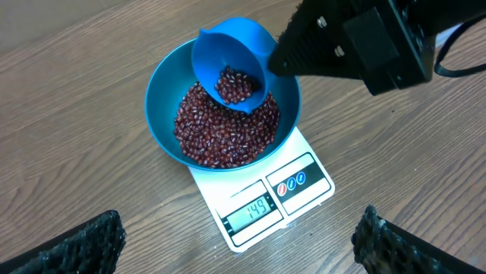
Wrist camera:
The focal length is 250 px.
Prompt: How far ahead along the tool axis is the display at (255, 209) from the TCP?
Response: approx. 16.2 cm

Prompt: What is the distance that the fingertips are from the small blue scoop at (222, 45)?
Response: approx. 19.9 cm

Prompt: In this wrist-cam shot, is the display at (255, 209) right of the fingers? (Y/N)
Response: Y

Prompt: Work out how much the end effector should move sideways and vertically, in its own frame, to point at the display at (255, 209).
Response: right 1.5 cm / down 14.1 cm

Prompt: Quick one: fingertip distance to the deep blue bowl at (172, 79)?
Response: approx. 24.7 cm

